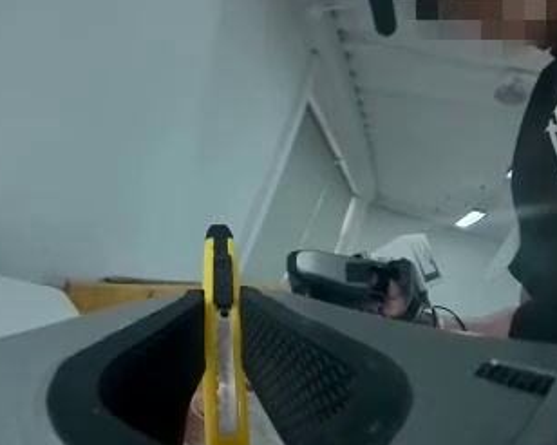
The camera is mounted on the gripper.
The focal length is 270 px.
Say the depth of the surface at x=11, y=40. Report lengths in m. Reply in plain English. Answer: Close to 0.36 m.
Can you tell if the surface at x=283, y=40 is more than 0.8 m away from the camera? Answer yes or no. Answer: Yes
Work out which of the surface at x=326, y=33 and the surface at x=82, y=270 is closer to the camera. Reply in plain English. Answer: Pretty sure it's the surface at x=82, y=270.
